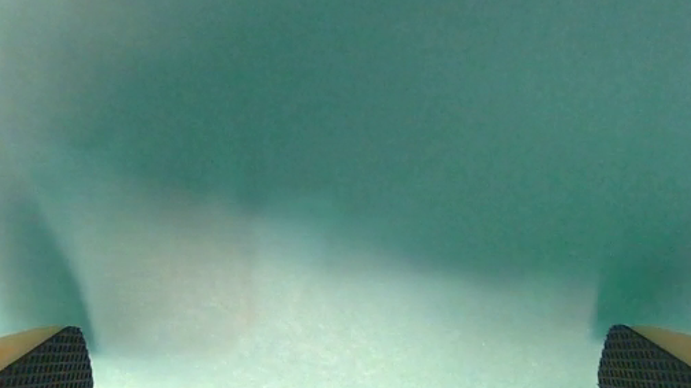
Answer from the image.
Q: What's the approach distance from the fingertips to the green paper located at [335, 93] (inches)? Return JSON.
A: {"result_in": 0.3}
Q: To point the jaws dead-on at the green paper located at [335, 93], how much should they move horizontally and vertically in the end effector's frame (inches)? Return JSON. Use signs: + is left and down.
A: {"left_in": 0.1, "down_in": -1.8}
